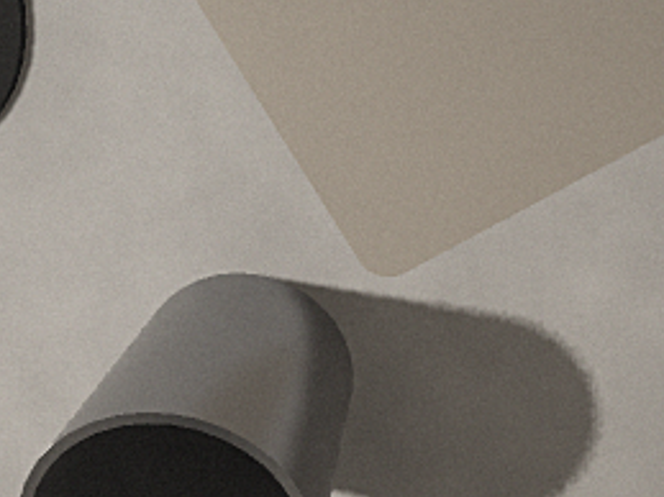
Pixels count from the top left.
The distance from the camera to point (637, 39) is 27.3 centimeters.
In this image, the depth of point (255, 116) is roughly 29.5 centimeters.
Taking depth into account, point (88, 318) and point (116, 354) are 1.6 centimeters apart.
